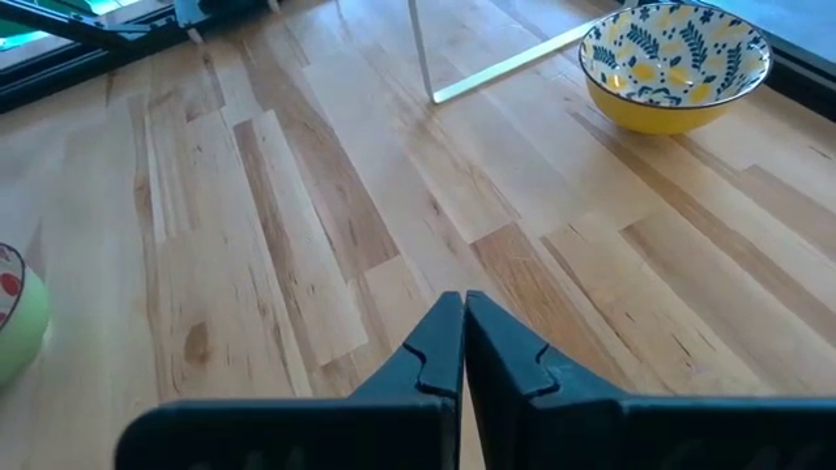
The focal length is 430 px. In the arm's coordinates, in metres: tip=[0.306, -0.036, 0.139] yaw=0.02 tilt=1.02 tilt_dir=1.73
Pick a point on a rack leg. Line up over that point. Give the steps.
Rack leg: at (421, 54)
Going straight down, the gripper lands at: (507, 434)
Offset right in the image: about -0.033 m
Offset up in the image: about 0.280 m
Image right, in the arm's axes = (cos(yaw), sin(yaw)) = (cos(0.02), sin(0.02)) = (1.000, 0.020)
Image up, in the arm's axes = (-sin(yaw), cos(yaw)) = (-0.020, 1.000)
Move = offset right * image right + offset up * image up = -0.033 * (1.000, 0.020) + 0.280 * (-0.020, 1.000) = (-0.039, 0.279) m
New position = tip + move = (0.306, -0.036) + (-0.039, 0.279) = (0.267, 0.243) m
Distance to move = sqrt((-0.039)^2 + 0.279^2) = 0.282 m
Lined up to begin with (within 0.02 m)? 0.282 >= 0.02, so no
